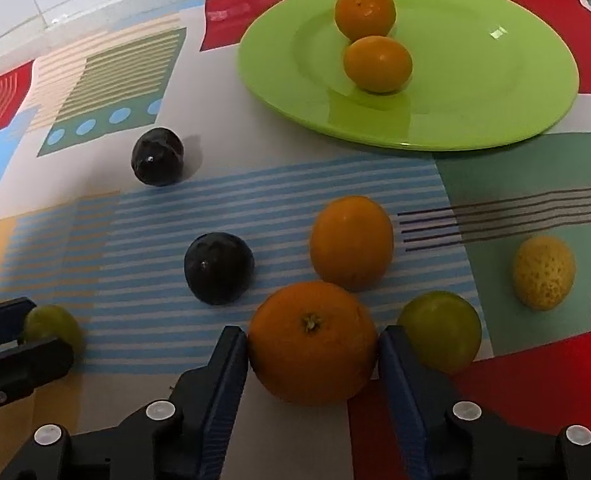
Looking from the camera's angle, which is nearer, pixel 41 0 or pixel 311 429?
pixel 311 429

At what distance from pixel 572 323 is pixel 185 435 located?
0.463 ft

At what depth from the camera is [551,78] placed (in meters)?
0.179

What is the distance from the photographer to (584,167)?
0.530 feet

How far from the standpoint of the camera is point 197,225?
0.180m

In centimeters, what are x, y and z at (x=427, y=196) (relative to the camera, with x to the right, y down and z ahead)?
(5.9, -1.9, 16.7)

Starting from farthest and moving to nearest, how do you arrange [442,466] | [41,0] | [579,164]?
[41,0], [579,164], [442,466]

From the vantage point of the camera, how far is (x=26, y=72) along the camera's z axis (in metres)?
0.324

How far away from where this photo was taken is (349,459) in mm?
115

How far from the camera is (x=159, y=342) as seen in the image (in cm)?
15.0

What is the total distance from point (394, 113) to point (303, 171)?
2.16 inches

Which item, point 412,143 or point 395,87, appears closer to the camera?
point 412,143

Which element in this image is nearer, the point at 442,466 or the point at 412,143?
the point at 442,466

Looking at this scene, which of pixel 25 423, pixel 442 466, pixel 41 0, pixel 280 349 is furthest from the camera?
pixel 41 0

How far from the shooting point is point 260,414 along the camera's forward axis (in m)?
0.129

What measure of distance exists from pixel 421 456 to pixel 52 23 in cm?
46.8

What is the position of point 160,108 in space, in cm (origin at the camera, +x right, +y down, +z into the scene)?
(-9.1, -8.7, 24.0)

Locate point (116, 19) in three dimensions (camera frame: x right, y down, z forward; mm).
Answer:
(-179, -215, 313)

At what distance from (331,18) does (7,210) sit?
0.884ft

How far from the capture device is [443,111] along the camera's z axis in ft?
0.601

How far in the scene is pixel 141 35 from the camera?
1.002ft
